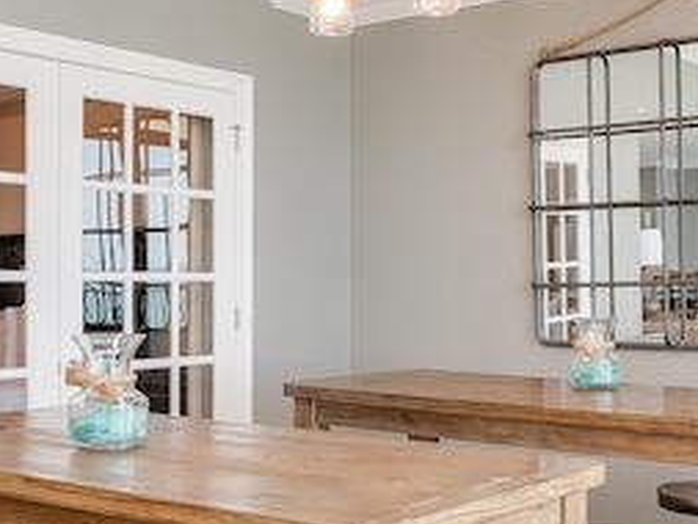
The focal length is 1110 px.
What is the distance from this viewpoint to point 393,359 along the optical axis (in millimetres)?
5158

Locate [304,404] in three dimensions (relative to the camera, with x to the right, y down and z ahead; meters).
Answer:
(-0.14, 0.46, 3.54)

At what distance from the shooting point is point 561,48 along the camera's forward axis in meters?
4.68

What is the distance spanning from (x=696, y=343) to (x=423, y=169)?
1433 millimetres

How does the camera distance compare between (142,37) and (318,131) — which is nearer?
(142,37)

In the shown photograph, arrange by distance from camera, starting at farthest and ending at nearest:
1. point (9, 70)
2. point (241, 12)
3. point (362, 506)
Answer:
1. point (241, 12)
2. point (9, 70)
3. point (362, 506)

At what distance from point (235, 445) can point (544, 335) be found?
2.62 meters

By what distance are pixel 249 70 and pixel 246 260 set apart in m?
0.82

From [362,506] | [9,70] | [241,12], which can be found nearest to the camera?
[362,506]

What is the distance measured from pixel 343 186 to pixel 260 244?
0.64m

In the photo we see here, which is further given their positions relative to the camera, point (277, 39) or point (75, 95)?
point (277, 39)

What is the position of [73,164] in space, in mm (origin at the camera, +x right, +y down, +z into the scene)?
(-1014, -358, 4027)

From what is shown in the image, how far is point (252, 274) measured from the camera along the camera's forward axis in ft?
15.7

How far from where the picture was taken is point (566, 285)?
463 centimetres

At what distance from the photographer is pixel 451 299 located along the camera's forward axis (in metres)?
4.98

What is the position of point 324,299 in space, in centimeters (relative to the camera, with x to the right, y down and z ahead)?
(-12, 18, 517)

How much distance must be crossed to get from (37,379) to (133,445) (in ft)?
5.91

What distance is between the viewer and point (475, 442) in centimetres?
358

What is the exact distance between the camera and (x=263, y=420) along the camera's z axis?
4.84m

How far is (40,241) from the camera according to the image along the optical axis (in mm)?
3904

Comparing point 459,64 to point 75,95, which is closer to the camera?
point 75,95

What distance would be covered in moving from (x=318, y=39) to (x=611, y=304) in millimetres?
1791

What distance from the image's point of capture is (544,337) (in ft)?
15.3
